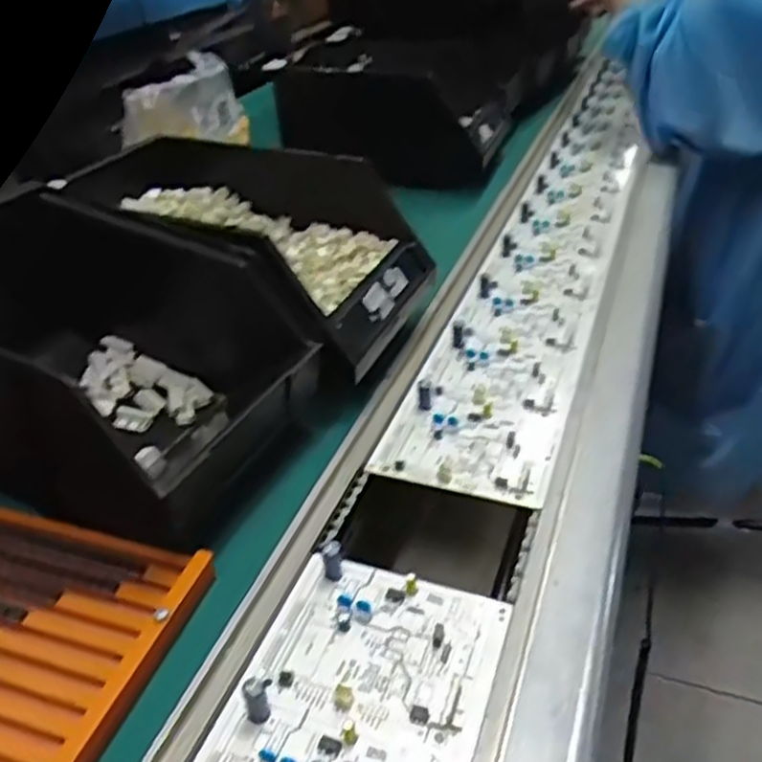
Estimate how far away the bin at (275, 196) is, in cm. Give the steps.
Opposite edges: (74, 173), (374, 364)
True size: about 26.6 cm
Size in pixels = sqrt((374 - 74)^2 + (364 - 173)^2) = 356 px
Focal length: about 740 px
Depth = focal length * true size / size in pixels = 740 * 26.6 / 356 = 55.3 cm
